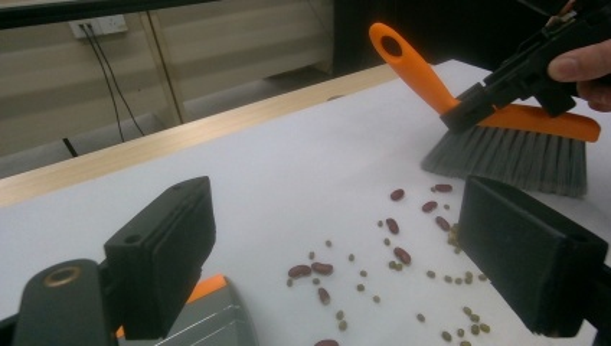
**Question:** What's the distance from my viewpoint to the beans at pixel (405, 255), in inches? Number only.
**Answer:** 9.4

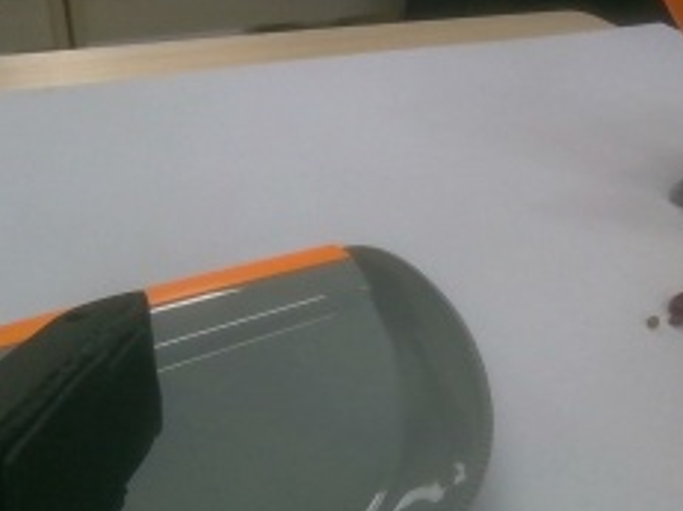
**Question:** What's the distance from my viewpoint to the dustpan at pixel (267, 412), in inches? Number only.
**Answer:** 8.3

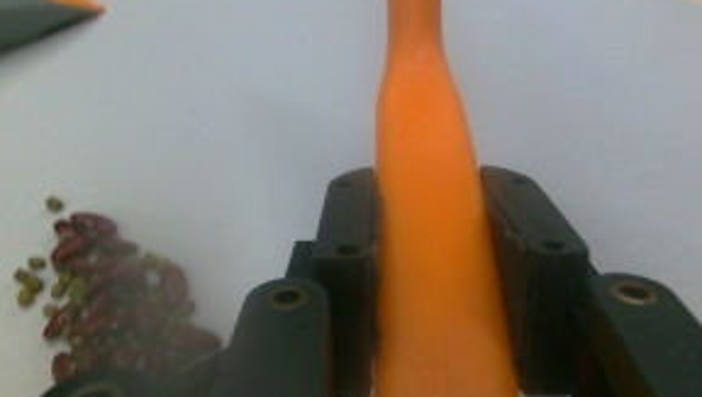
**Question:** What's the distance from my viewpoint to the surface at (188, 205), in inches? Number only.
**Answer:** 7.7

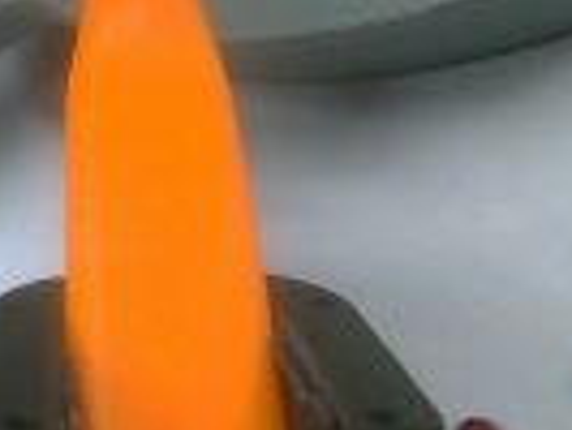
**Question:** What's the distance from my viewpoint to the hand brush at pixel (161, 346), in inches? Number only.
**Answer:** 3.3

